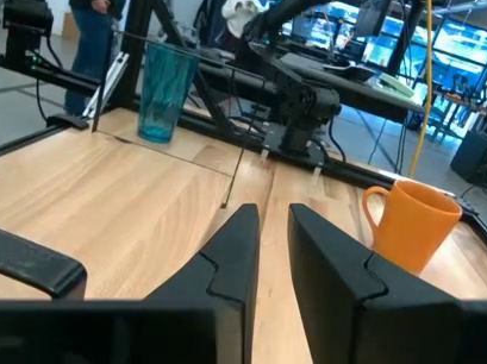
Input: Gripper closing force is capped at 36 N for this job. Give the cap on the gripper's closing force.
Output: 36 N
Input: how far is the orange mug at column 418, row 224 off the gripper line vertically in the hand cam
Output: It's 193 mm down.
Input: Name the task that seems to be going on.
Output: Handling cups on a table
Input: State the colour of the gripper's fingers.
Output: Black
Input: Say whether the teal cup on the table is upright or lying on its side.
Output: The teal cup is upright.
